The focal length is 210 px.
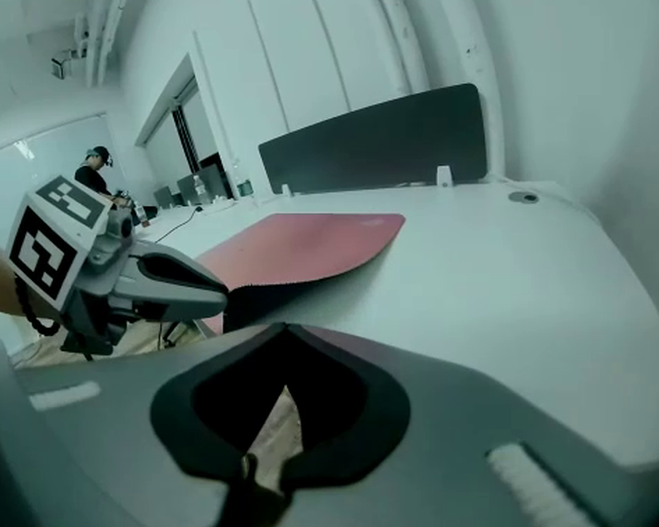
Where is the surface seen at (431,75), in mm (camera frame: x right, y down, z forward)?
(329, -524, 457)

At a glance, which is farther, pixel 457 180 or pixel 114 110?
pixel 114 110

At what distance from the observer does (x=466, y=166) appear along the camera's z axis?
1.562ft

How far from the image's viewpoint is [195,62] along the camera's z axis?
0.704 meters

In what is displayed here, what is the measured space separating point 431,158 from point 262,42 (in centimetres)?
84.0

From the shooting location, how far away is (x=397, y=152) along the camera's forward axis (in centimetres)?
54.1

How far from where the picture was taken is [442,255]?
1.010ft

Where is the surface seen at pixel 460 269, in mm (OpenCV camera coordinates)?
(176, 13, 273)

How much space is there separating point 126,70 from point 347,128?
298.9 centimetres

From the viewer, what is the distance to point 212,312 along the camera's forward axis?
177mm

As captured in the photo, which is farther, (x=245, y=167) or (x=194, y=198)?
(x=194, y=198)

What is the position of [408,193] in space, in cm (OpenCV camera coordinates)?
(22.4, -18.6, 55.6)

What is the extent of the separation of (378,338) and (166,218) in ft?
5.568

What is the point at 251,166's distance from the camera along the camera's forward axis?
994 mm

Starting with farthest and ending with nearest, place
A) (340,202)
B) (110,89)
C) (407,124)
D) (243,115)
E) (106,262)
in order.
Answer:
(110,89)
(243,115)
(340,202)
(407,124)
(106,262)

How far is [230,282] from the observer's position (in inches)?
14.33

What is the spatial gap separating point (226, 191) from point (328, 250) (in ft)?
3.344

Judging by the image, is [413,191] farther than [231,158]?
No

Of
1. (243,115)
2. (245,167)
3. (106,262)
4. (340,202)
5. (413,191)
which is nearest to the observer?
(106,262)

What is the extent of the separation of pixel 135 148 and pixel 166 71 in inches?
67.15

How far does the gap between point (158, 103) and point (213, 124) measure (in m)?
1.003

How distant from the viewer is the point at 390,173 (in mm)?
591

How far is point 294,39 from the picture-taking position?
51.8 cm
